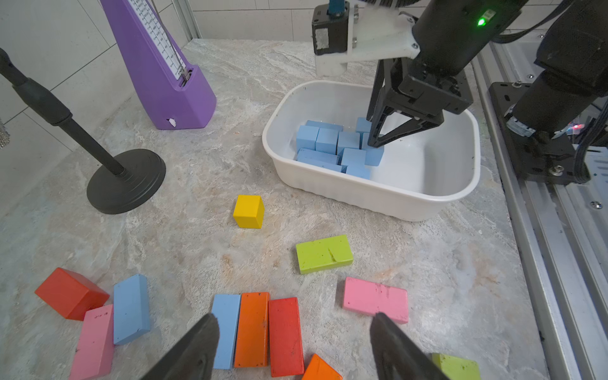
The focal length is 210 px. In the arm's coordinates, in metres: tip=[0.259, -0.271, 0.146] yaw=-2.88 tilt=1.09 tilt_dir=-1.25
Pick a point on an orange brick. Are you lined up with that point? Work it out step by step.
Orange brick: at (251, 329)
Spot straight below the gripper: (311, 340)
Gap right in the picture ≈ -0.056 m
Gap up in the picture ≈ 0.009 m
Picture right, in the arm's axes = (cos(yaw), sin(yaw)) = (cos(-2.88), sin(-2.88)) = (-0.966, -0.259)
Picture up, in the arm's axes = (-sin(yaw), cos(yaw)) = (0.259, -0.966)
Move = gap right × picture right + gap up × picture up = -0.056 × (-0.966, -0.259) + 0.009 × (0.259, -0.966) = (0.056, 0.006) m
Goal = tip + move = (0.259, -0.271) + (0.056, 0.006) = (0.315, -0.265) m
Distance to move = √(0.056² + 0.006²) = 0.056 m
Lined up (within 0.02 m)? 0.056 ≥ 0.02, so no
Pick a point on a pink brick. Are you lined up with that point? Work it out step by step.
Pink brick: at (94, 342)
Spot straight below the gripper: (311, 340)
Gap right in the picture ≈ -0.213 m
Gap up in the picture ≈ -0.001 m
Picture right, in the arm's axes = (cos(yaw), sin(yaw)) = (cos(-2.88), sin(-2.88)) = (-0.966, -0.259)
Picture up, in the arm's axes = (-sin(yaw), cos(yaw)) = (0.259, -0.966)
Move = gap right × picture right + gap up × picture up = -0.213 × (-0.966, -0.259) + (-0.001) × (0.259, -0.966) = (0.205, 0.056) m
Goal = tip + move = (0.259, -0.271) + (0.205, 0.056) = (0.464, -0.215) m
Distance to move = √(0.205² + 0.056²) = 0.213 m
Lined up (within 0.02 m)? 0.213 ≥ 0.02, so no
